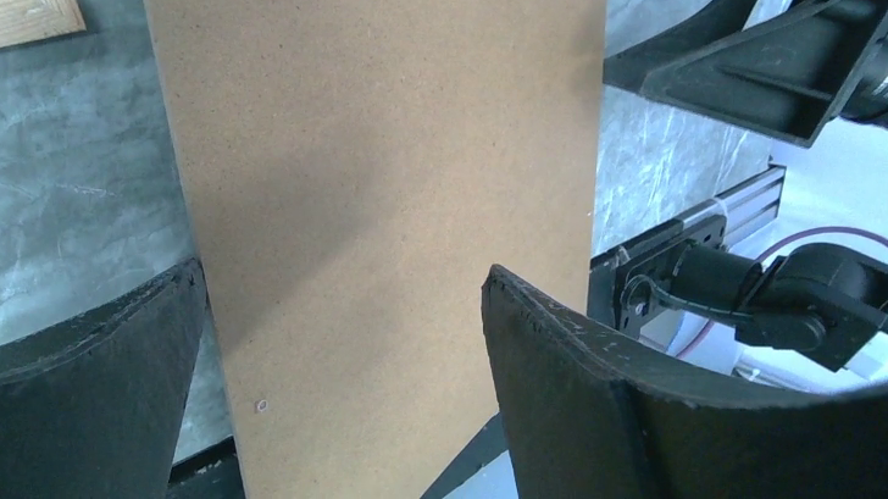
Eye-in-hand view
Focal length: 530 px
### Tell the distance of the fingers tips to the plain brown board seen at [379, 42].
roughly 11.9 centimetres

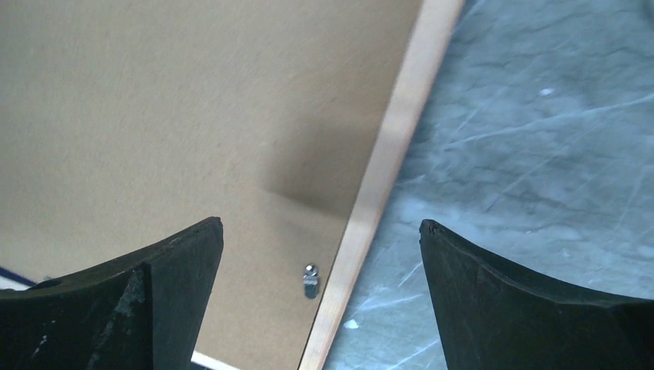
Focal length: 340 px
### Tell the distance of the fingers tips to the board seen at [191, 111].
roughly 9.3 centimetres

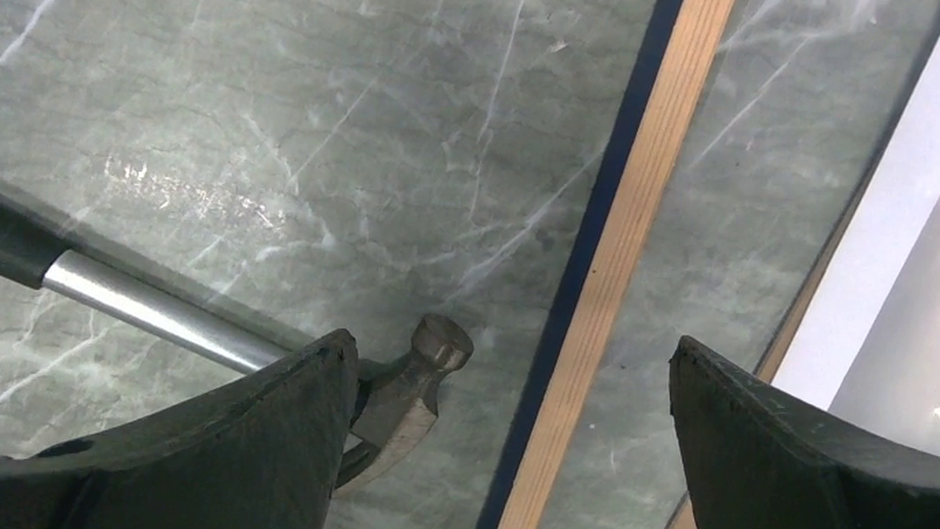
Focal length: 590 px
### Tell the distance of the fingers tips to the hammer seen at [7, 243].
roughly 13.6 centimetres

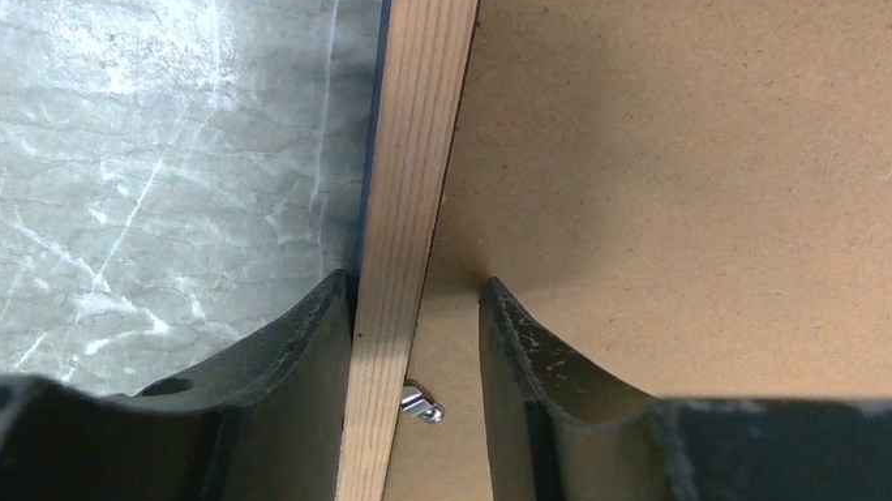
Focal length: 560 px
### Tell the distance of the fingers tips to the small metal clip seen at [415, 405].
roughly 4.7 centimetres

